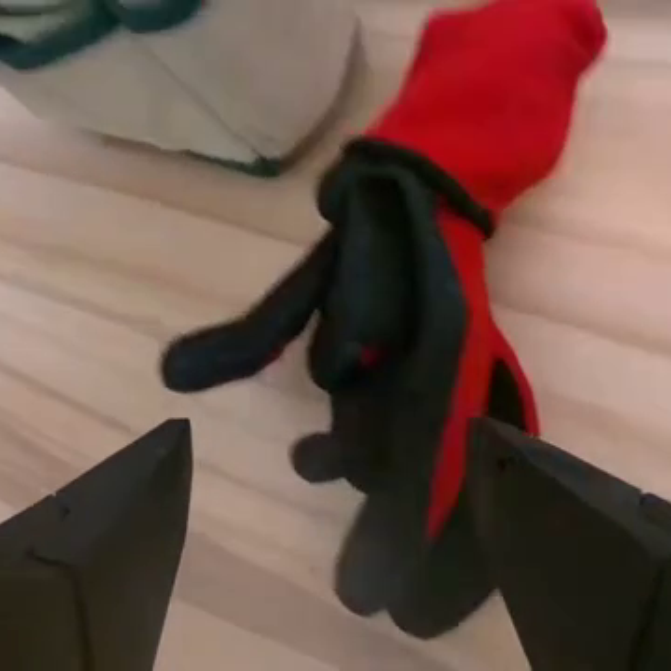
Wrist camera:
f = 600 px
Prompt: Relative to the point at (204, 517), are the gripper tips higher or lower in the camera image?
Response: higher

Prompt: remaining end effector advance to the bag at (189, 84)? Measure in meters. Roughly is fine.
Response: 0.10

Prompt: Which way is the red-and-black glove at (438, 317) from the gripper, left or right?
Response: right

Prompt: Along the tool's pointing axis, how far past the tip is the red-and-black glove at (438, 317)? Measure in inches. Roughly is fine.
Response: 2

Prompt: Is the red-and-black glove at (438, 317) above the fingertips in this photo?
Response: yes

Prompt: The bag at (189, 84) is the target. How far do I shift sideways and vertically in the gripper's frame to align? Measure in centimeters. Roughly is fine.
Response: left by 4 and up by 6

